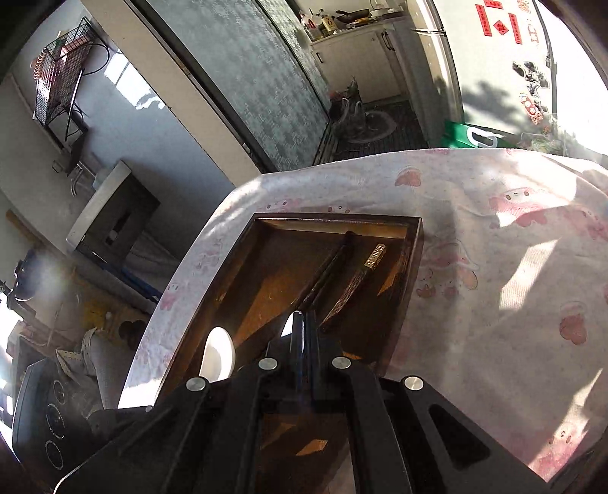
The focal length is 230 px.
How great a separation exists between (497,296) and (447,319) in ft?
0.139

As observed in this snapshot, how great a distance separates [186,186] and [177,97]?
0.306m

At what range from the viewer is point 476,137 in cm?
46.1

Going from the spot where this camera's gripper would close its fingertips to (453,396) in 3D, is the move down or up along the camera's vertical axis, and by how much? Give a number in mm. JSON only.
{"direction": "down", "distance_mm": 47}

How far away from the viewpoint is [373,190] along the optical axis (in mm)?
224

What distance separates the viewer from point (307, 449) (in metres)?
0.110

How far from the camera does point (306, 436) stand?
0.381 ft

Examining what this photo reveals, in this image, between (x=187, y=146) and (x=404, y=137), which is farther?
(x=404, y=137)

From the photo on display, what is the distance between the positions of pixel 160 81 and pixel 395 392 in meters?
0.707

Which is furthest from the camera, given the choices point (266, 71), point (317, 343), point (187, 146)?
point (266, 71)

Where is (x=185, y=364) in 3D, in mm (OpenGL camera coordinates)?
(-116, -108, -191)

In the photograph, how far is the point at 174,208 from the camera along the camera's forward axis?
0.797 m

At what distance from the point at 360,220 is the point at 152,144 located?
2.247ft

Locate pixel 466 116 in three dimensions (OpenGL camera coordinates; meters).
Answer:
(0.469, 0.400, -0.454)

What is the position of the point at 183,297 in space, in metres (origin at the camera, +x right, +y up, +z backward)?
(-0.162, -0.056, -0.282)

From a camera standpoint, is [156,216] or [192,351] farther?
[156,216]

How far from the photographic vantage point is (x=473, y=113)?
43.6cm

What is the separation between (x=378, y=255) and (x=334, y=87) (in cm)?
190.3

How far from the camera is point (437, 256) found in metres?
0.154

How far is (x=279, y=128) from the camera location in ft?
3.041

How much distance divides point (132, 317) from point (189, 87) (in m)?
1.061

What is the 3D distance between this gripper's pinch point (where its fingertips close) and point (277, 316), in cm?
5.9

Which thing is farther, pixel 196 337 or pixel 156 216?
pixel 156 216

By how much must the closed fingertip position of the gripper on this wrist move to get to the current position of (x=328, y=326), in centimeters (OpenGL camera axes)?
(1.6, -1.2, -2.8)

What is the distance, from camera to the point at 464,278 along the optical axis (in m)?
0.133

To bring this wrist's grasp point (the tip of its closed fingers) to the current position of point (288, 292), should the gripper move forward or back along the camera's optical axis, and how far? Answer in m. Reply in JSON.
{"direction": "forward", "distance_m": 0.063}

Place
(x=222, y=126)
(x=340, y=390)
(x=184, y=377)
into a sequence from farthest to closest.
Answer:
(x=222, y=126)
(x=184, y=377)
(x=340, y=390)
